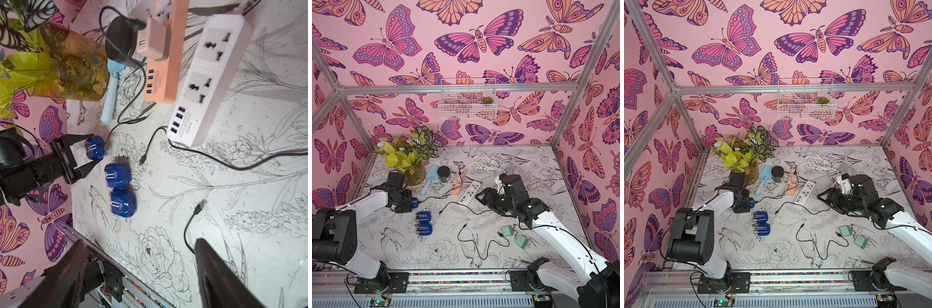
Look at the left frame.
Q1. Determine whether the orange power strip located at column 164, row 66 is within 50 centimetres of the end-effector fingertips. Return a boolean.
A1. True

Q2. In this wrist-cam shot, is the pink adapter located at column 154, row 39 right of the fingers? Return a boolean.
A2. True

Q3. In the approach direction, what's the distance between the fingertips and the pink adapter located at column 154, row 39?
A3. 0.215 metres

